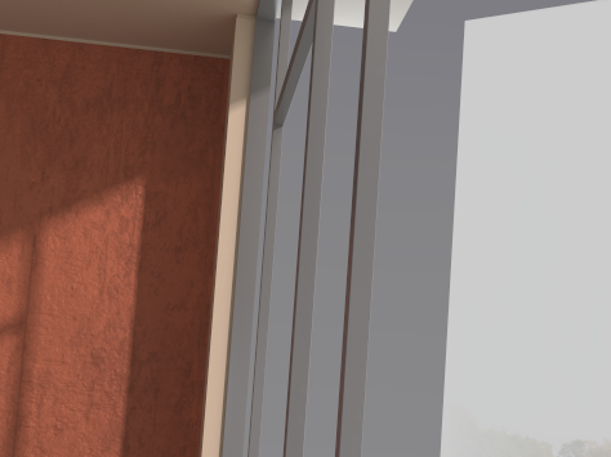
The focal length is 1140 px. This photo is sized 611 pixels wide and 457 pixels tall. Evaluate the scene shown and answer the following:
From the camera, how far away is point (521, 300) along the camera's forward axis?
22.4 metres

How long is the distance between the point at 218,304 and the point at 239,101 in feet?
3.05

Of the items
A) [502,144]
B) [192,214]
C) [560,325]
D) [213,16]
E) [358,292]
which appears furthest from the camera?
[502,144]

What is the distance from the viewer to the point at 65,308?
5542 mm

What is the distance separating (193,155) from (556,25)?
18.7 metres

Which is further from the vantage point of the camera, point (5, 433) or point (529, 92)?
point (529, 92)

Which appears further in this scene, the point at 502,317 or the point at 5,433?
the point at 502,317

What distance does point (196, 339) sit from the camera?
18.3 ft

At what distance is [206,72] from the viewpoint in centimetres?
584

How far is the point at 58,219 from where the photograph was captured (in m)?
5.62

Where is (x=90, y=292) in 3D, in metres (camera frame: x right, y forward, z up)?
(-1.04, 5.57, -0.31)

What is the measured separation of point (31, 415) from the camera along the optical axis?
5.43 metres

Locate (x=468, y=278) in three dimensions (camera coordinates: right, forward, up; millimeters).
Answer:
(3315, 23164, -1023)

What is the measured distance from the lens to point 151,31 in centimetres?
561

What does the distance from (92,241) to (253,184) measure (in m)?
0.97

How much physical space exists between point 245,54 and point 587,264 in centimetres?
1758

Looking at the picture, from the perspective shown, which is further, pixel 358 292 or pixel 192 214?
pixel 192 214

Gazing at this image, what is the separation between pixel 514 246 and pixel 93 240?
1790 centimetres

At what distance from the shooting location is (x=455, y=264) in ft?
76.7

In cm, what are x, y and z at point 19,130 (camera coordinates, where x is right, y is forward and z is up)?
(-139, 568, 47)

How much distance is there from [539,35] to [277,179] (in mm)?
20201

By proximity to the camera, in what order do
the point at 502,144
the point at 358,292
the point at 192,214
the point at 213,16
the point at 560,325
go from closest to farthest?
the point at 358,292
the point at 213,16
the point at 192,214
the point at 560,325
the point at 502,144

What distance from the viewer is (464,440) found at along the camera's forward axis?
22.5 m
